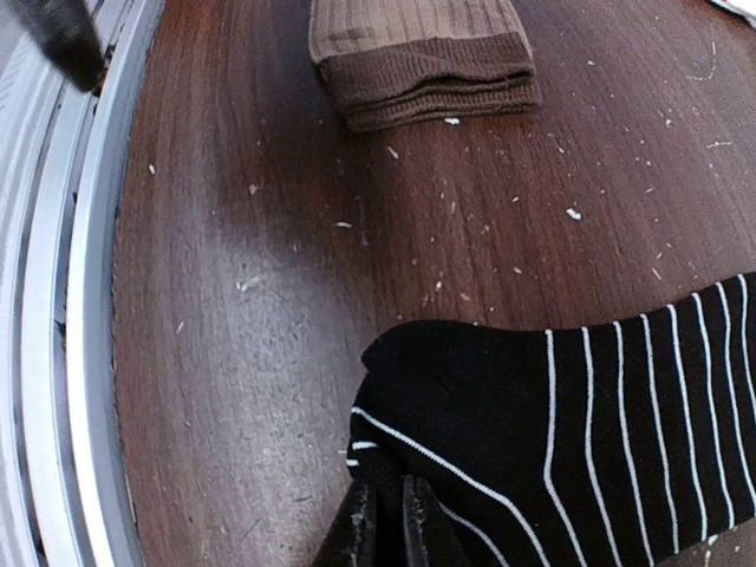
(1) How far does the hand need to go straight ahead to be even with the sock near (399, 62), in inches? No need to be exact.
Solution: 3
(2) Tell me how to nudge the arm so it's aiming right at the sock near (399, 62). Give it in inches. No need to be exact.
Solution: right: 0, up: 4
